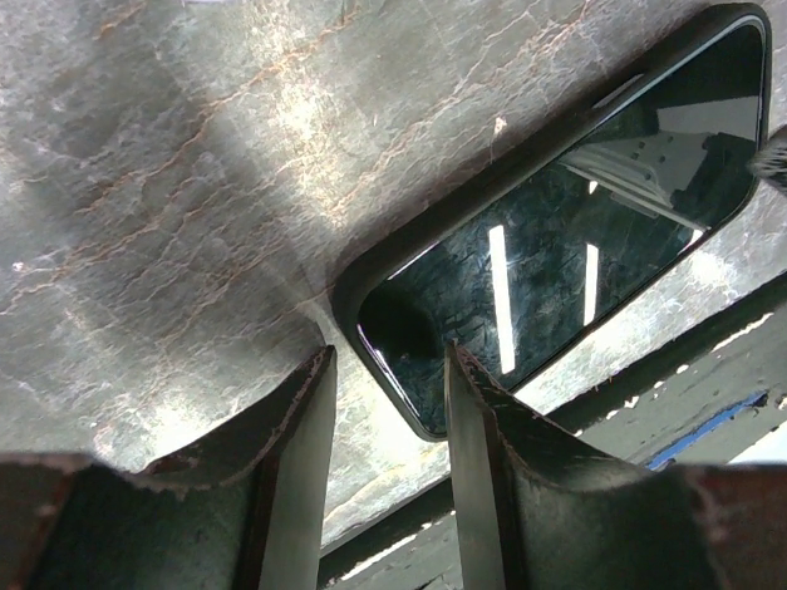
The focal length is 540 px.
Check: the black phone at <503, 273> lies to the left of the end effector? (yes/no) no
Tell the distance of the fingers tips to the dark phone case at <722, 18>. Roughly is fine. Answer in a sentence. The dark phone case at <722, 18> lies roughly 0.13 metres from the fingertips.
